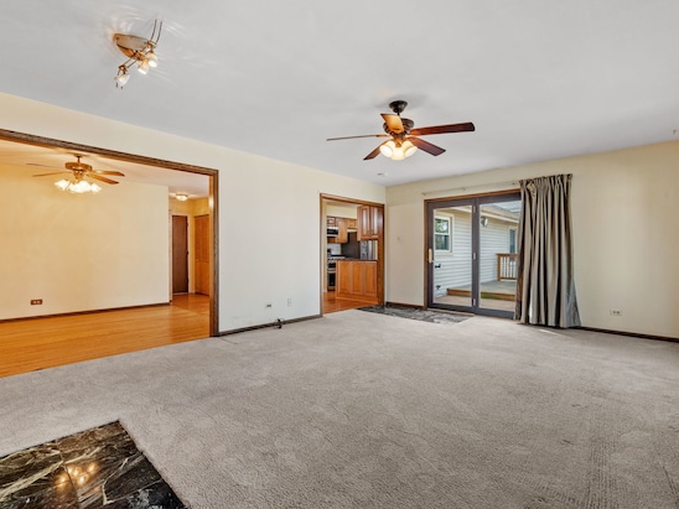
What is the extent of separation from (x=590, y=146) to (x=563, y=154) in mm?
402

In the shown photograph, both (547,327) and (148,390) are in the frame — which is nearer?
(148,390)

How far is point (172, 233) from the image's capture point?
30.9 ft

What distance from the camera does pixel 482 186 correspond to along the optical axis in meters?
6.20

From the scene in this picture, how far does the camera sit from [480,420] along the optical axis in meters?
2.41

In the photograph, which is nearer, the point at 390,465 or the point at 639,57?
the point at 390,465

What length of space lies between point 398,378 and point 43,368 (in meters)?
3.55

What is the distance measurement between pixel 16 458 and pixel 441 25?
3.68 metres

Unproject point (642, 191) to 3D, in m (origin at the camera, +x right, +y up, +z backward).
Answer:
(4.12, 0.86, -4.63)

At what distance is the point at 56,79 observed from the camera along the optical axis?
2.99 metres

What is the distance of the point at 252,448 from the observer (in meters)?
2.09

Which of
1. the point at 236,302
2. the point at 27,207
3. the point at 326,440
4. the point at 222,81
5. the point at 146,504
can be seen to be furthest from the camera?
the point at 27,207

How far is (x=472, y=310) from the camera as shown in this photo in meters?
6.46

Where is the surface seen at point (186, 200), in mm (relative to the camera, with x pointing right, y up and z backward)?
(-4223, 1509, -9566)

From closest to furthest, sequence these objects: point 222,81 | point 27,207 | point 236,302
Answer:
point 222,81
point 236,302
point 27,207

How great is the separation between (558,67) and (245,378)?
12.3 ft

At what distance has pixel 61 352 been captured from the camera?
410 centimetres

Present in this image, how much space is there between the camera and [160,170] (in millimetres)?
5988

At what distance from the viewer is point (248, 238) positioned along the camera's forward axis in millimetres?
5163

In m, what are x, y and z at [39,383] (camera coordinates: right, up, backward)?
(-2.69, -1.15, -3.14)

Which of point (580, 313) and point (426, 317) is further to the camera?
point (426, 317)

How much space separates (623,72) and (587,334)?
3556mm

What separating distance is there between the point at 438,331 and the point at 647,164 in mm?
3625
